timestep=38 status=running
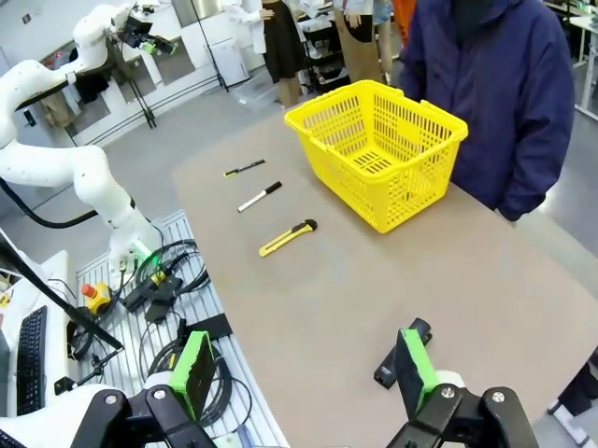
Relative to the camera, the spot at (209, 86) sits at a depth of 154.8 in.
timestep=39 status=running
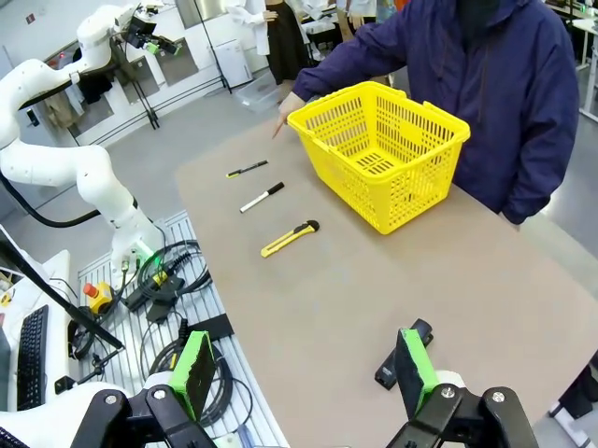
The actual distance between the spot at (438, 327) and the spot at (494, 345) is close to 4.0 in.
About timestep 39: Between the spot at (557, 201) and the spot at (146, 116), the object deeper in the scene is the spot at (146, 116).
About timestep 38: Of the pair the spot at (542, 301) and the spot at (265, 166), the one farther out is the spot at (265, 166).
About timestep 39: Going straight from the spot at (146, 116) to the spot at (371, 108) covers 151.4 in.
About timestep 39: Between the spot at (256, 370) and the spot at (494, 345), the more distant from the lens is the spot at (256, 370).
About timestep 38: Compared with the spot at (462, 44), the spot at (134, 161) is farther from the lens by 110.1 in.
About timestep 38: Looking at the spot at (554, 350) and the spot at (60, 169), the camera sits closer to the spot at (554, 350).
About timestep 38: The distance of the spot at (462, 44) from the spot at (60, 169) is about 37.7 in.
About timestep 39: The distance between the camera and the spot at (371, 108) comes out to 31.3 in.
